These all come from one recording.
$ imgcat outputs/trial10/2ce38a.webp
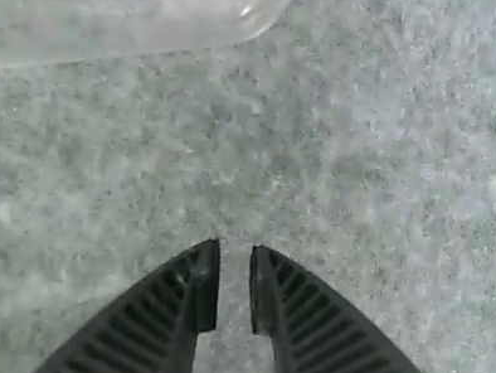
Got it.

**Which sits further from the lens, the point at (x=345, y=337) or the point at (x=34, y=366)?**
point at (x=34, y=366)

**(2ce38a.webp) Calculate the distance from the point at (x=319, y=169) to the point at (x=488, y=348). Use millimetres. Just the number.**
80

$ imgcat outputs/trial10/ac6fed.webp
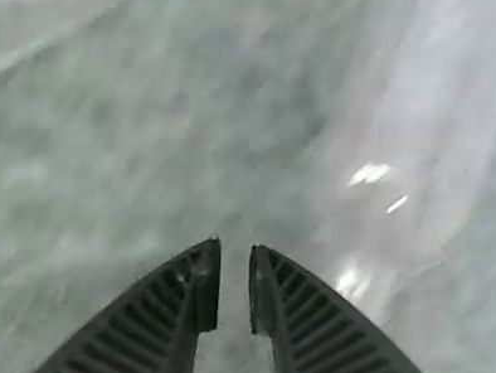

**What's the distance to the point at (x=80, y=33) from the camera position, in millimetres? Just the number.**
140

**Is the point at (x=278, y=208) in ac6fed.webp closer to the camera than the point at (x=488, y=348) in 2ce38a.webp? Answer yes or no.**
Yes

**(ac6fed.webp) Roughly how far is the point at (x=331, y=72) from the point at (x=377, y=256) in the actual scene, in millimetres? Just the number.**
54

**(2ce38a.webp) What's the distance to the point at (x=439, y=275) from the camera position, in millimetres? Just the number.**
175

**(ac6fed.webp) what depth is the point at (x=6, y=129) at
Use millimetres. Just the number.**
133

